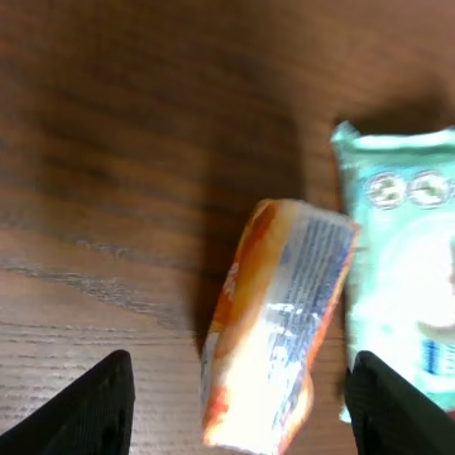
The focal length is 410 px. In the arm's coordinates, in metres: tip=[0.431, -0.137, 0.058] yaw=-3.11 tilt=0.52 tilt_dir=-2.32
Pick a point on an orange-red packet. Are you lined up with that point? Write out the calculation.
Orange-red packet: pixel (290, 267)
Spot straight below the gripper: (173, 301)
Gap right in the picture ≈ 0.022 m
Gap up in the picture ≈ 0.021 m
Picture right, in the arm's axes = (cos(yaw), sin(yaw)) = (cos(-3.11), sin(-3.11)) = (-1.000, -0.032)
Picture up, in the arm's axes = (-sin(yaw), cos(yaw)) = (0.032, -1.000)
Move = gap right * picture right + gap up * picture up = 0.022 * (-1.000, -0.032) + 0.021 * (0.032, -1.000) = (-0.021, -0.022) m
Goal = tip + move = (0.431, -0.137) + (-0.021, -0.022) = (0.410, -0.159) m
Distance to move = sqrt((-0.021)^2 + (-0.022)^2) = 0.030 m
Lined up (within 0.02 m)? 0.030 >= 0.02, so no
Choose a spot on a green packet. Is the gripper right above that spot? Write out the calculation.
Green packet: pixel (437, 185)
Spot straight below the gripper: (173, 301)
Gap right in the picture ≈ 0.085 m
Gap up in the picture ≈ 0.045 m
Picture right, in the arm's axes = (cos(yaw), sin(yaw)) = (cos(-3.11), sin(-3.11)) = (-1.000, -0.032)
Picture up, in the arm's axes = (-sin(yaw), cos(yaw)) = (0.032, -1.000)
Move = gap right * picture right + gap up * picture up = 0.085 * (-1.000, -0.032) + 0.045 * (0.032, -1.000) = (-0.084, -0.048) m
Goal = tip + move = (0.431, -0.137) + (-0.084, -0.048) = (0.347, -0.185) m
Distance to move = sqrt((-0.084)^2 + (-0.048)^2) = 0.097 m
Lined up (within 0.02 m)? 0.097 >= 0.02, so no
